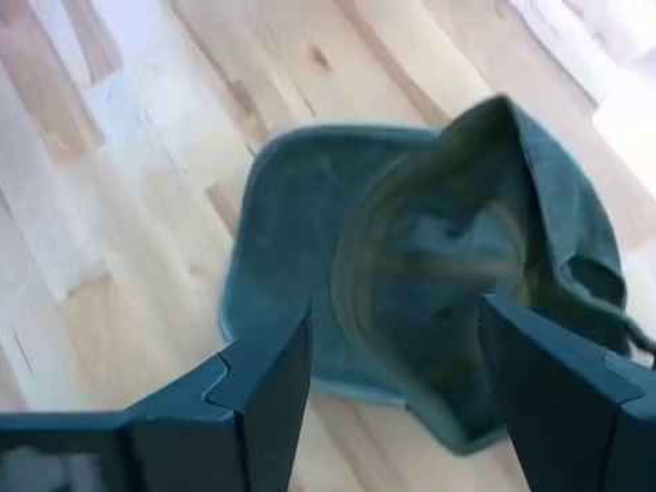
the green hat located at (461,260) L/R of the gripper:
right
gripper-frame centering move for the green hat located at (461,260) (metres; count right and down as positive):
[0.045, 0.041]
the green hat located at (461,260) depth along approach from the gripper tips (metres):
0.137
